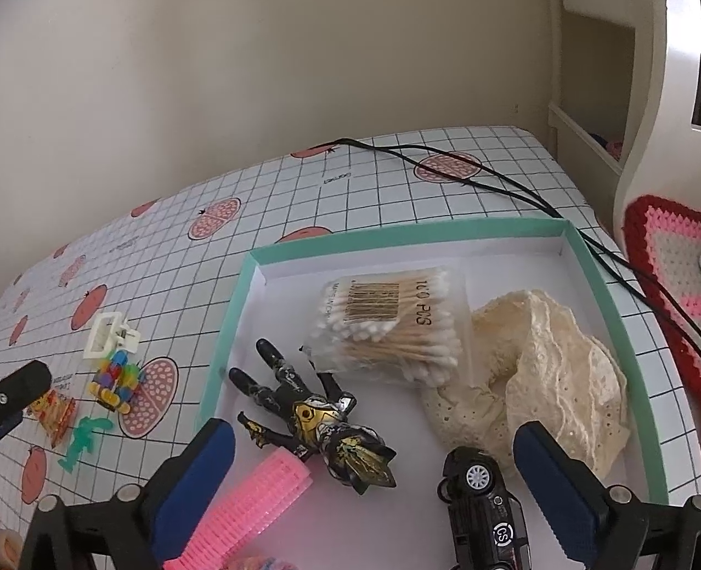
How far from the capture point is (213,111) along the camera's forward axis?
0.446 metres

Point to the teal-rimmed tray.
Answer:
(397, 235)

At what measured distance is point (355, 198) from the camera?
31.3 centimetres

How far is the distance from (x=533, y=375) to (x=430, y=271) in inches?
3.57

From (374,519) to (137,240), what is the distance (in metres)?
0.440

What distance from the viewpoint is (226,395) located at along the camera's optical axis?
0.185 meters

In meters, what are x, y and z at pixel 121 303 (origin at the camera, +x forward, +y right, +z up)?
(0.309, -0.252, -0.012)

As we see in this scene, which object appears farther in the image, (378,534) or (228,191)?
(228,191)

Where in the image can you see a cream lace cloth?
(546, 374)

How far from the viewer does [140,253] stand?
0.367 metres

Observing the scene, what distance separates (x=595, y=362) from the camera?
0.121 metres

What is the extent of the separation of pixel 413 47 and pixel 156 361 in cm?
47.1

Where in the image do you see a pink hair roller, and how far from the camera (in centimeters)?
(238,523), 11.7 centimeters

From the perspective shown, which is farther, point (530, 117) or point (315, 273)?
point (530, 117)

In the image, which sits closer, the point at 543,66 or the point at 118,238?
the point at 543,66

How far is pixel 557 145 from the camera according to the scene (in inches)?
16.37

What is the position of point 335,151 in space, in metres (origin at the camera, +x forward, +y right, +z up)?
(0.393, -0.019, 0.165)

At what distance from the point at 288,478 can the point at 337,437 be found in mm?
33

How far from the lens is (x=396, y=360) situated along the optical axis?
15.8 cm

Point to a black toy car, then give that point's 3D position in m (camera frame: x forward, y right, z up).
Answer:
[485,528], at (0.095, 0.050, -0.090)

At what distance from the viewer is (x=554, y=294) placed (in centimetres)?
18.7

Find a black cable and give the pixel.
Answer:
(475, 182)
